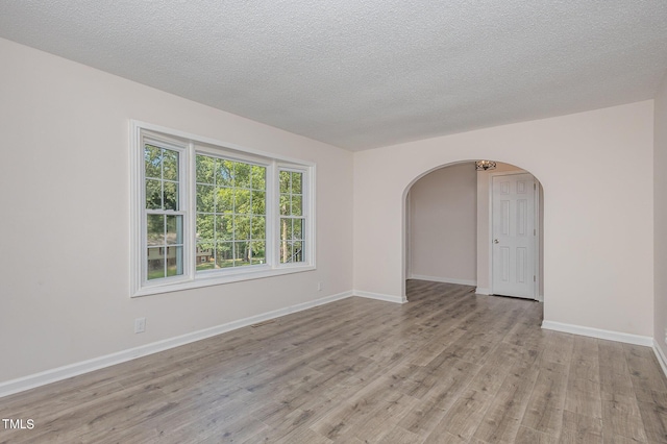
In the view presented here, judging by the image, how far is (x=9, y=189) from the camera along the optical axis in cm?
245

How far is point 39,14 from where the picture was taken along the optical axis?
2109mm

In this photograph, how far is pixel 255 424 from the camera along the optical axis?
2.10 meters

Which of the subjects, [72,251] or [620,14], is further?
[72,251]

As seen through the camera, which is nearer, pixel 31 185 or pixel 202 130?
pixel 31 185

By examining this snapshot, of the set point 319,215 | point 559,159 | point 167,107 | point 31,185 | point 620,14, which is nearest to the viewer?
point 620,14

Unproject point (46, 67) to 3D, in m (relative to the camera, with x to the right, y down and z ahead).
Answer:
(-2.35, -1.27, 2.62)

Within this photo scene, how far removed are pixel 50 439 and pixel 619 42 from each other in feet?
15.4

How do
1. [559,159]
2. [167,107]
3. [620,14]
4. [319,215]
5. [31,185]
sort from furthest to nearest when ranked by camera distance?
[319,215] > [559,159] > [167,107] > [31,185] > [620,14]

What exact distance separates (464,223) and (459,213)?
0.84 ft

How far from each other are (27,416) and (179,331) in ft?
4.49

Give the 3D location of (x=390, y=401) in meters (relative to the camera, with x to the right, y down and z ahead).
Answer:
(0.42, 1.33, 2.37)

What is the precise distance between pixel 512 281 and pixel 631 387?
3.26m

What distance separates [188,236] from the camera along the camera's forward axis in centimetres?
364

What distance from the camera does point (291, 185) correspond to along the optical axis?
16.5 feet

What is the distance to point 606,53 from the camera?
8.33 ft

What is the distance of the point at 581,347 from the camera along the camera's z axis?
3.44 m

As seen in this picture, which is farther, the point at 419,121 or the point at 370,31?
the point at 419,121

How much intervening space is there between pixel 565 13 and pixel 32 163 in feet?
13.2

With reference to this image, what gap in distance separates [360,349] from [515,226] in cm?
400

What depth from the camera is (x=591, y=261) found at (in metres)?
3.80

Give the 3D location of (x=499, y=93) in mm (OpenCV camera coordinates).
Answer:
(1723, -1334, 3318)

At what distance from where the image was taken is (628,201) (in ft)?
11.8
